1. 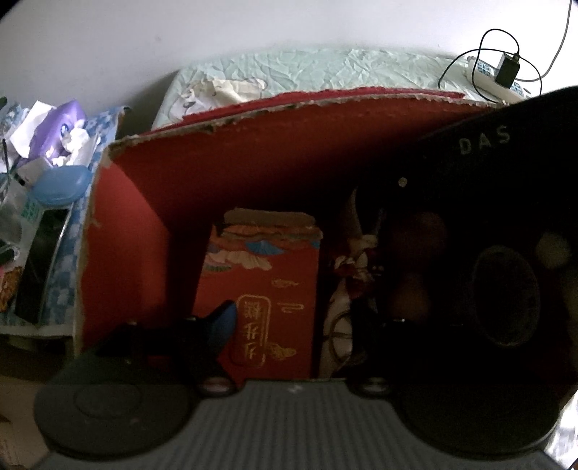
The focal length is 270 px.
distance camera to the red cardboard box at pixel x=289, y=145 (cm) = 15.6
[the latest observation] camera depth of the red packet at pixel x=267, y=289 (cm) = 16.7
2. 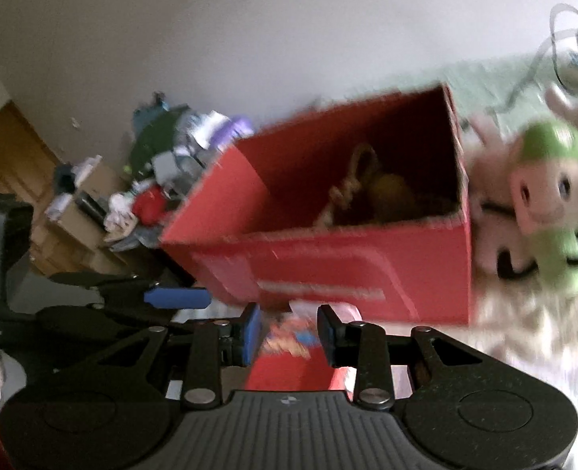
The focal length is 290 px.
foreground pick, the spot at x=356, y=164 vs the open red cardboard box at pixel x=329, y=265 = open red cardboard box at pixel x=329, y=265
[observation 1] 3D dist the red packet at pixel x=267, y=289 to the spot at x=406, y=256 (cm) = 9.9
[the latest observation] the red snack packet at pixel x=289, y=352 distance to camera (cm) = 23.6
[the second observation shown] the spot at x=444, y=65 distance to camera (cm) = 51.3
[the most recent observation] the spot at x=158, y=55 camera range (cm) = 79.6
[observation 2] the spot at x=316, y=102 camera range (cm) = 75.0
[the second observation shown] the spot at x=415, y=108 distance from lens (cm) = 26.8
